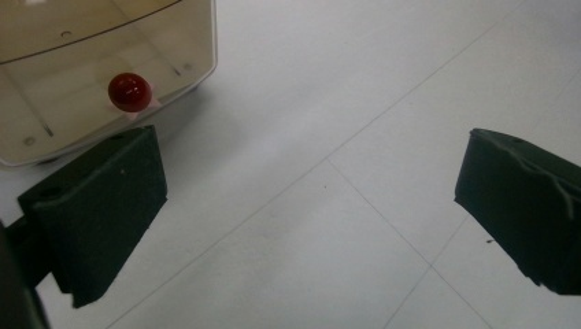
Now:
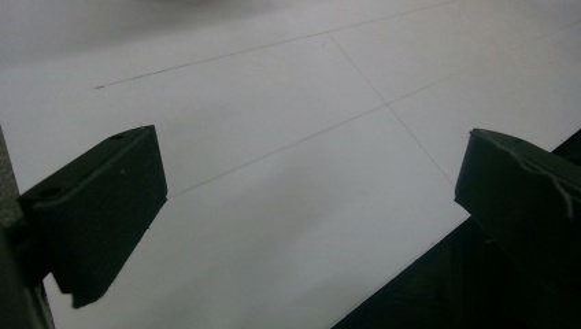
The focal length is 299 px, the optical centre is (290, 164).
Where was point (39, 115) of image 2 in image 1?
out of view
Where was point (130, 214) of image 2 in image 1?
on the gripper
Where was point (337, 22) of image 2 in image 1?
[336, 135]
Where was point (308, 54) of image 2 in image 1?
[309, 210]
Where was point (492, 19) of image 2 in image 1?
[515, 64]
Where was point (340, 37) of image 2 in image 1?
[345, 162]
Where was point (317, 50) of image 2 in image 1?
[319, 198]
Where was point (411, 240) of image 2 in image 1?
out of view
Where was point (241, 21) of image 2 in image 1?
[205, 181]
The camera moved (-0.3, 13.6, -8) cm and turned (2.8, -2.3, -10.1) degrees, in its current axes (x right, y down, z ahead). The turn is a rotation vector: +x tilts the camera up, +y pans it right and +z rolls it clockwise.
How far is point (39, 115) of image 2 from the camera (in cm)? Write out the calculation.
Match in image 1: out of view, so can't triangulate
Estimated depth ≈ 17.6 cm
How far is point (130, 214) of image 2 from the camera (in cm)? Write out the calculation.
Match in image 1: it moves with the camera, so can't triangulate
Estimated depth ≈ 7.3 cm
